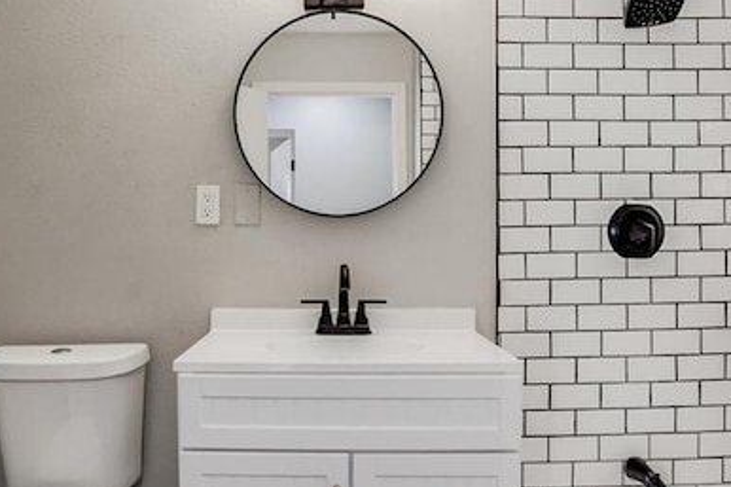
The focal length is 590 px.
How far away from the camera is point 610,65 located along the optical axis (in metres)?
1.76

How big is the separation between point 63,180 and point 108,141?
18cm

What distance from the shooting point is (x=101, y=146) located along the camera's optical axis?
180cm

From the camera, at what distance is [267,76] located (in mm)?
1780

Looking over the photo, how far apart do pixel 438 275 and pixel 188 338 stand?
790 millimetres

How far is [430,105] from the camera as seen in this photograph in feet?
5.83

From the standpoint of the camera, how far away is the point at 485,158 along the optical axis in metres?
1.79

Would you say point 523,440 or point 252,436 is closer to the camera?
point 252,436

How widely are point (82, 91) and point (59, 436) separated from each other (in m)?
1.01

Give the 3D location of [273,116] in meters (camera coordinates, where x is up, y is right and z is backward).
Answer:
(0.38, -0.28, -1.77)

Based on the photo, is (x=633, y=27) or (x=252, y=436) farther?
(x=633, y=27)

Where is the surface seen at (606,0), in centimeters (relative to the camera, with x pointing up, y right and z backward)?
(73, 73, -177)

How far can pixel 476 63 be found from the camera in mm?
1789

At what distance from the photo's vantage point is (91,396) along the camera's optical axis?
5.26ft

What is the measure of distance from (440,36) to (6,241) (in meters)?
1.46

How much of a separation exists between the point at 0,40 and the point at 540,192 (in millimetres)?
1699

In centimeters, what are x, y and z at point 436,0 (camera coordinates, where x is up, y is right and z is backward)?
(74, 22, -180)

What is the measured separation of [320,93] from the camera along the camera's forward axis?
1768 mm

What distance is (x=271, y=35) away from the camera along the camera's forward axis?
1777 millimetres

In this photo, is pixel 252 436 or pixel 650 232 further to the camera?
pixel 650 232

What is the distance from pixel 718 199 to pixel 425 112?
923 mm
